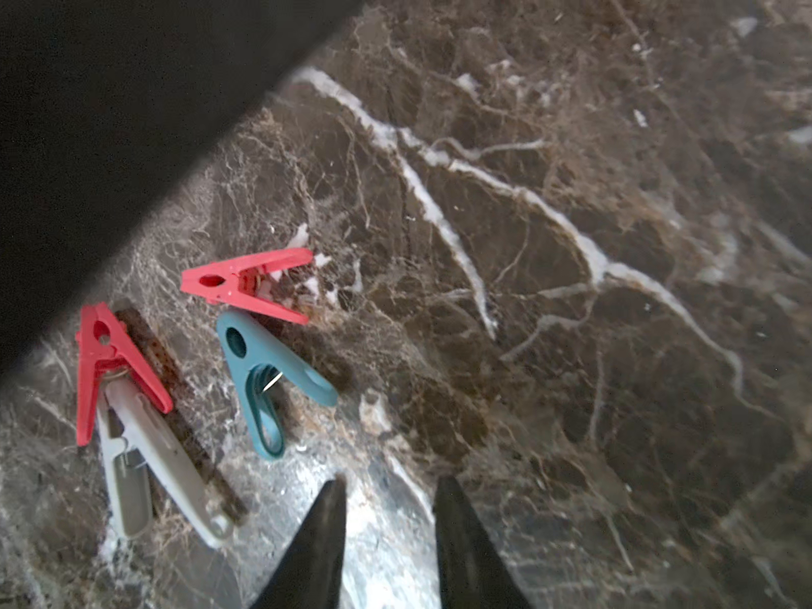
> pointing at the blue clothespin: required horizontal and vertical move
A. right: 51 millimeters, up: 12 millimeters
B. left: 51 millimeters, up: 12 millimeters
B
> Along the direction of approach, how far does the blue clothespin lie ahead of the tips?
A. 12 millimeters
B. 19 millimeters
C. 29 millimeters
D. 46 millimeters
D
